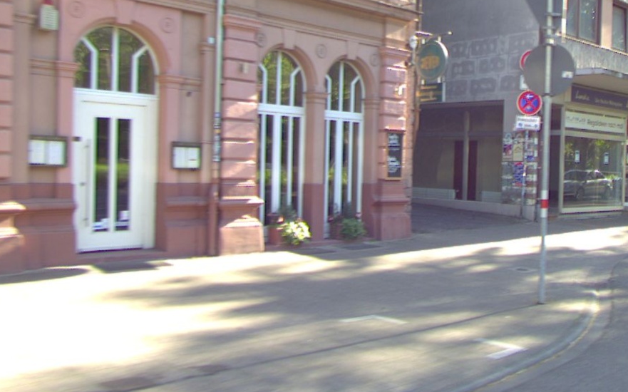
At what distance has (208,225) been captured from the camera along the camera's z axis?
11.1m

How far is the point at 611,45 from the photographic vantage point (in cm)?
1926

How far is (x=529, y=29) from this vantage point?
17440 millimetres

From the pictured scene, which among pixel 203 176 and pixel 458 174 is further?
pixel 458 174

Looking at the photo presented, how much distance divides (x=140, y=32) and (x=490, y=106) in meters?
12.1

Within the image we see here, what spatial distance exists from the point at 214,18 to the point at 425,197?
10901 millimetres

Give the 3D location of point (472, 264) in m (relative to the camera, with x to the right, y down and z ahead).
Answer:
(2.40, 1.00, 10.56)

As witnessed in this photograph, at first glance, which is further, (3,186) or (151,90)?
(151,90)

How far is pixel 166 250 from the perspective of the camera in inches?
421

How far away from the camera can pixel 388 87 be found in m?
13.5

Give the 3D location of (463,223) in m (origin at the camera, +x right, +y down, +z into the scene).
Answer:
(3.37, 0.60, 15.77)

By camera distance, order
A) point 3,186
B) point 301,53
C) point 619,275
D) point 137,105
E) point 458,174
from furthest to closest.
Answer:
1. point 458,174
2. point 301,53
3. point 137,105
4. point 619,275
5. point 3,186

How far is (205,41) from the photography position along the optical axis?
11.0m

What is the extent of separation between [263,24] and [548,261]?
5.94 m

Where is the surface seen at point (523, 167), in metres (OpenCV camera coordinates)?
(5.35, -0.71, 17.72)

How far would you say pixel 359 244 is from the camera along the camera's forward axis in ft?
39.8

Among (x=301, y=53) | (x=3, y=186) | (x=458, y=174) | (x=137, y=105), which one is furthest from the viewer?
(x=458, y=174)

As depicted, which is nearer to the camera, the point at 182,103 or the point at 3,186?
the point at 3,186

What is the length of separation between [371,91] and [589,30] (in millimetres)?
8705

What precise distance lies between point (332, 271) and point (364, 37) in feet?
17.2

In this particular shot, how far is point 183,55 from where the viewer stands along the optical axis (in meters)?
10.9

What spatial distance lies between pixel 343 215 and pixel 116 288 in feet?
18.8

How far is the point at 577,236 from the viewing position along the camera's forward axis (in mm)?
14313
